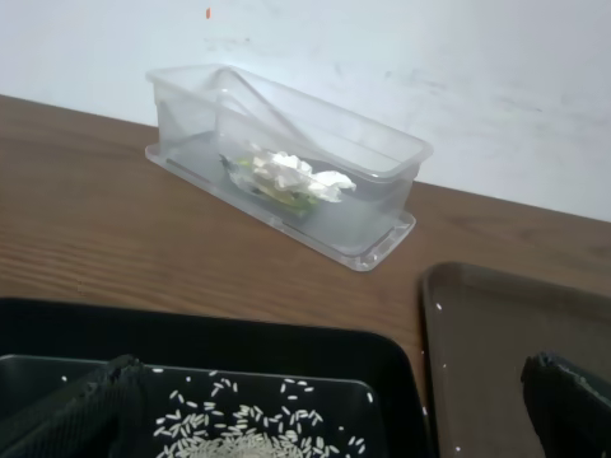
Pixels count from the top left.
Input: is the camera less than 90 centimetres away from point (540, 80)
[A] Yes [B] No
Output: A
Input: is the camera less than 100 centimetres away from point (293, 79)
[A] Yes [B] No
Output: A
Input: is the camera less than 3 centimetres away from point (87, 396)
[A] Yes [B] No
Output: B
